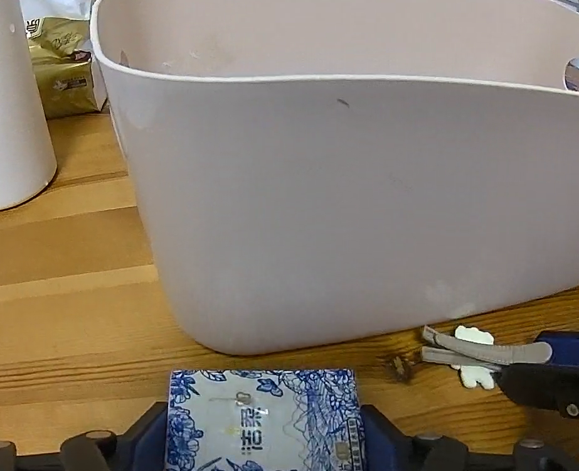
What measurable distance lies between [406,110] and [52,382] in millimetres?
161

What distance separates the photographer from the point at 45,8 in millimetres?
309

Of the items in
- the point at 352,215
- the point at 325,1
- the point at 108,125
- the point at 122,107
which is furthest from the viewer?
the point at 108,125

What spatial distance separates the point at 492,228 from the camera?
0.460ft

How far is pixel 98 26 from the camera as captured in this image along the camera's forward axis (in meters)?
0.137

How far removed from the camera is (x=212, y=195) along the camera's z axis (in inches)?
4.38

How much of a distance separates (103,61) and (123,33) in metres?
0.119

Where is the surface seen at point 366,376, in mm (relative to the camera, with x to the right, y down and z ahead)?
(30, 54, 175)

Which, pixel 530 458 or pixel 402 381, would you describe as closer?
pixel 530 458

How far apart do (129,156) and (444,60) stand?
10.69 inches

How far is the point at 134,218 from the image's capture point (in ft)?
0.785

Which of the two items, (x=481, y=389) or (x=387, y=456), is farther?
(x=481, y=389)

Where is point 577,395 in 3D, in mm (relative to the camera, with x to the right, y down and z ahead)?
(97, 50, 129)

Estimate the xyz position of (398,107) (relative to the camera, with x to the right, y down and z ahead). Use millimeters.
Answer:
(24, -29, 99)

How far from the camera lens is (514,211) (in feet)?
0.446

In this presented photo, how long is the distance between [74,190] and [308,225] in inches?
7.59

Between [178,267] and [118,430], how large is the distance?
68 millimetres

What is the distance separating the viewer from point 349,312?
0.517ft

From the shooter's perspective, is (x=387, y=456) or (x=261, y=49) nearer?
(x=387, y=456)

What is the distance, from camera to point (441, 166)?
0.379ft

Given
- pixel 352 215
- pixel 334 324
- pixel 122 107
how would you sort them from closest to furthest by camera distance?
pixel 122 107 → pixel 352 215 → pixel 334 324

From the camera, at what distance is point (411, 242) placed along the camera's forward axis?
13.6 centimetres

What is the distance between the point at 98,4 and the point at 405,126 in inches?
4.92
